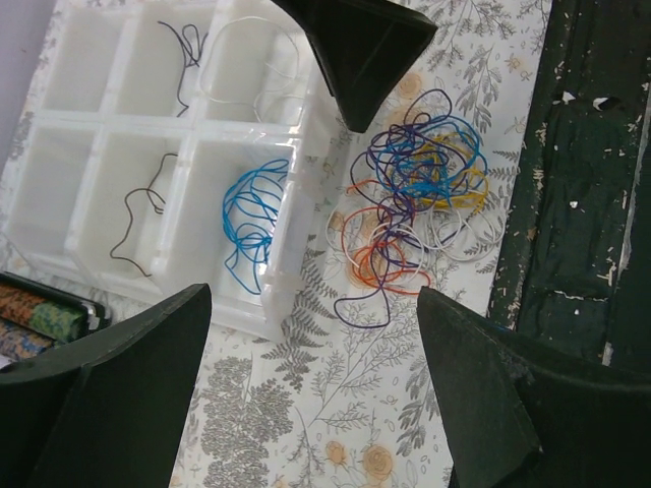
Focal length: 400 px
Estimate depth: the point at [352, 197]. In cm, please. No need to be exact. 40
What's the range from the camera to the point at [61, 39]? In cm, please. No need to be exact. 48
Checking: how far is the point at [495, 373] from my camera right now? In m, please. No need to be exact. 0.09
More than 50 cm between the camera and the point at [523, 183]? no
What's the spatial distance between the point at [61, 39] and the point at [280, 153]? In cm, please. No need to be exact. 35
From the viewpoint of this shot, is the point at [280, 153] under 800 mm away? yes
